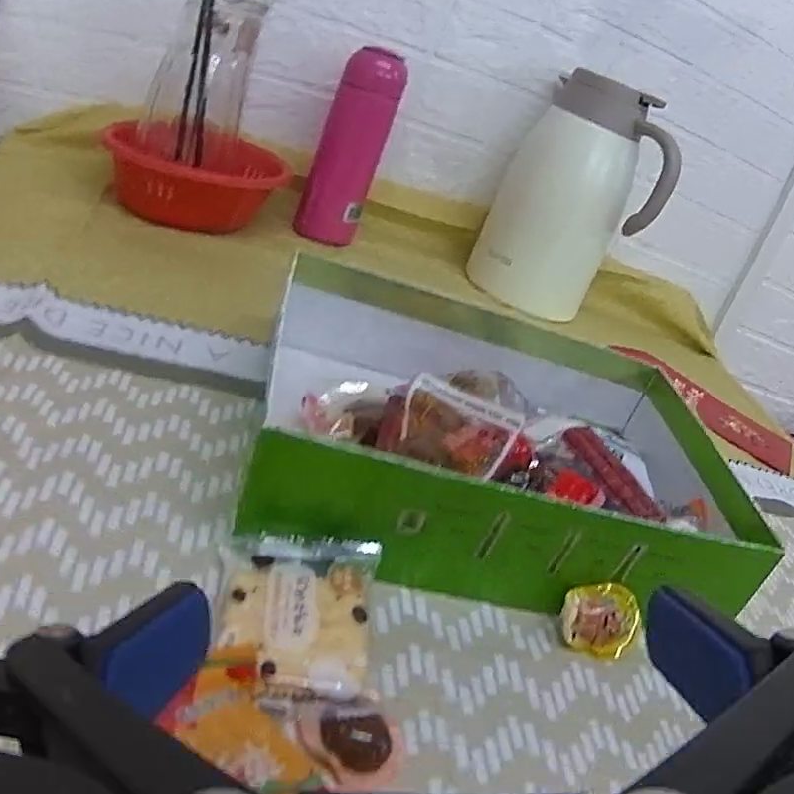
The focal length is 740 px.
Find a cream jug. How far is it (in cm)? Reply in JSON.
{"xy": [564, 198], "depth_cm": 70.5}
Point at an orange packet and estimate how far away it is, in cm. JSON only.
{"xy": [232, 731], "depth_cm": 21.4}
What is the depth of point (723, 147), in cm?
82.1
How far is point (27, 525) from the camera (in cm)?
27.3
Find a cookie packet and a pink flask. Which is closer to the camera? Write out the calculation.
Cookie packet: pixel (301, 617), depth ≈ 27.6 cm
Pink flask: pixel (351, 148), depth ≈ 66.7 cm
Depths: 27.6 < 66.7
Closer: cookie packet
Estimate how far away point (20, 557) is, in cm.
25.9
